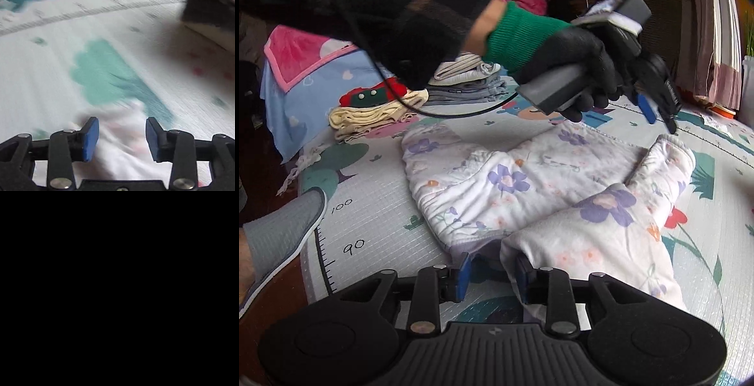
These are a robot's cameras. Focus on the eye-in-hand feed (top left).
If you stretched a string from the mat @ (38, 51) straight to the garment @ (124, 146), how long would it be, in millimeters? 244 millimeters
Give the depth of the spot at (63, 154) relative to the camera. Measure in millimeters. 85 millimeters
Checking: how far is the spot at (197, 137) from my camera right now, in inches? 10.9 inches
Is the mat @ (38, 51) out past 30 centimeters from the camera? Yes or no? yes
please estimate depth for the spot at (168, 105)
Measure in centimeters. 31.2 centimeters
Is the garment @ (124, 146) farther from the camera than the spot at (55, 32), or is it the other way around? the spot at (55, 32)
